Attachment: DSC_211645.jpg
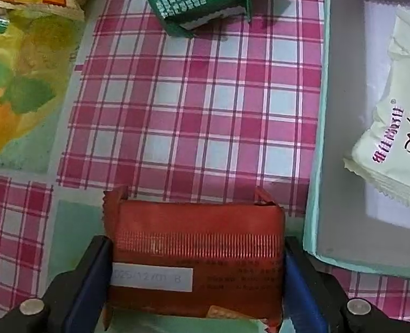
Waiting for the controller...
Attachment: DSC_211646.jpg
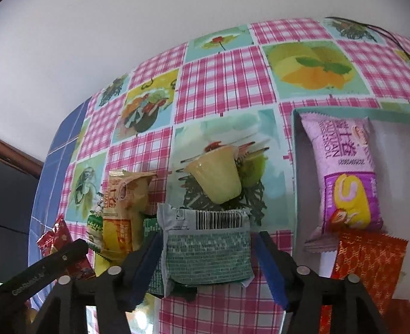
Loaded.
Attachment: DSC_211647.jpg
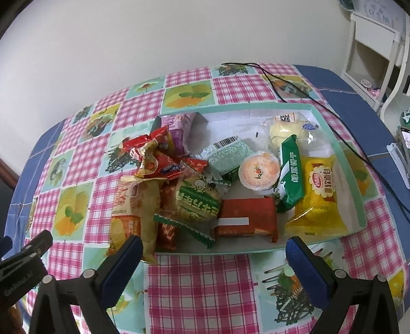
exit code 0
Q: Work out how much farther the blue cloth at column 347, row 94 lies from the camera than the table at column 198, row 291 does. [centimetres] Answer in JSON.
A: {"answer_cm": 17.4}
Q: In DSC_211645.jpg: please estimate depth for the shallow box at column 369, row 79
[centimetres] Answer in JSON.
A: {"answer_cm": 13.2}
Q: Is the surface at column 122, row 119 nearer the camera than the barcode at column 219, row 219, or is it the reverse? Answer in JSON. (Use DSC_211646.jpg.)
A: {"answer": "barcode at column 219, row 219"}
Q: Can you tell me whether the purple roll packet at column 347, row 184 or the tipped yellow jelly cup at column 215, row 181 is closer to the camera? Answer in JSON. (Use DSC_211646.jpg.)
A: {"answer": "purple roll packet"}
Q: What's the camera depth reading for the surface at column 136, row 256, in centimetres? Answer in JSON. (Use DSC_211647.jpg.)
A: {"answer_cm": 8.8}
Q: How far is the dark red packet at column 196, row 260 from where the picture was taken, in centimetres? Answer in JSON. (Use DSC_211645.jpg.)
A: {"answer_cm": 10.3}
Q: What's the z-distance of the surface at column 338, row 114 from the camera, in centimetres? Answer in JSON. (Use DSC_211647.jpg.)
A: {"answer_cm": 27.7}
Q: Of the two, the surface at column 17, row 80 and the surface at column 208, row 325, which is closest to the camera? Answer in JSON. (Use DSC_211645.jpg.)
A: {"answer": "surface at column 208, row 325"}
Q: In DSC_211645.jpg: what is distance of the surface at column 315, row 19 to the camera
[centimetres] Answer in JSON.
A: {"answer_cm": 14.4}
